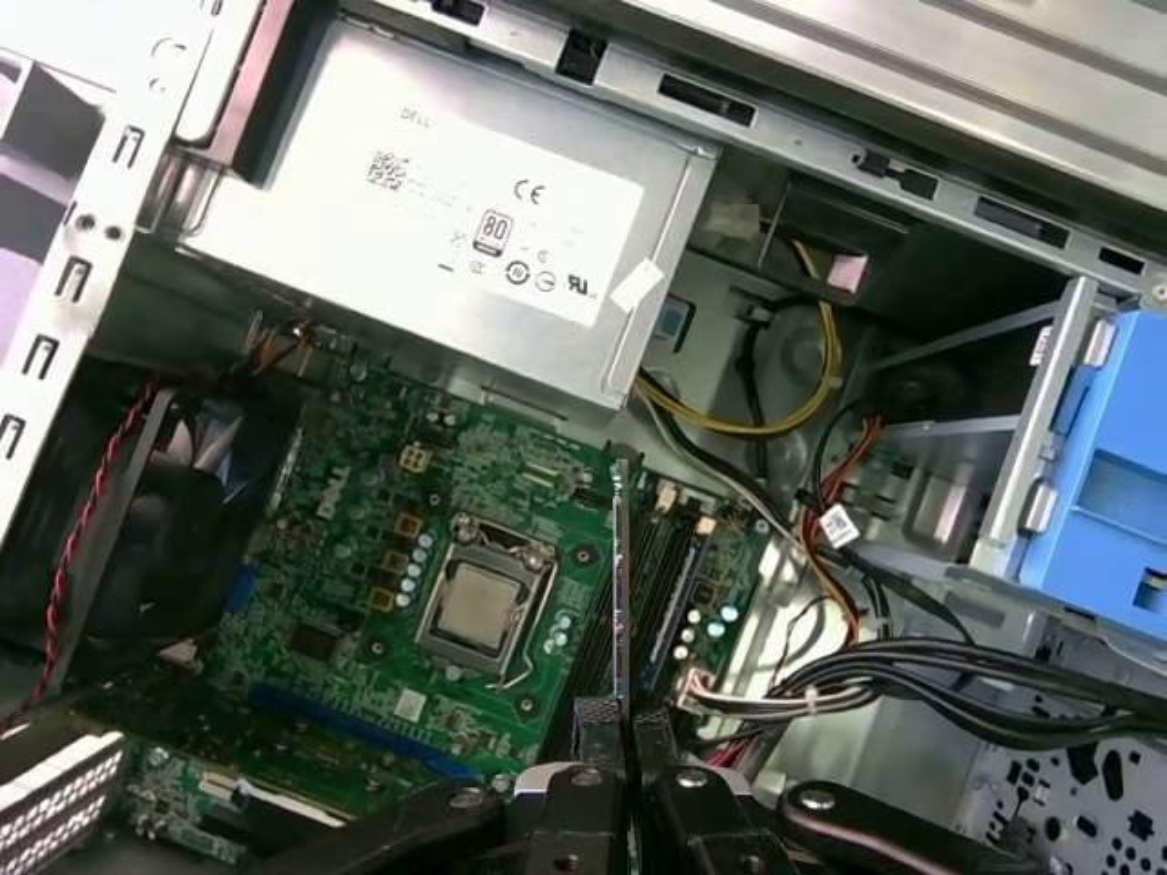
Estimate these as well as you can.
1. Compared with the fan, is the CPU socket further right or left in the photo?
Right
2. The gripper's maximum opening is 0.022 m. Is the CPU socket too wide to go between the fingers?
Yes
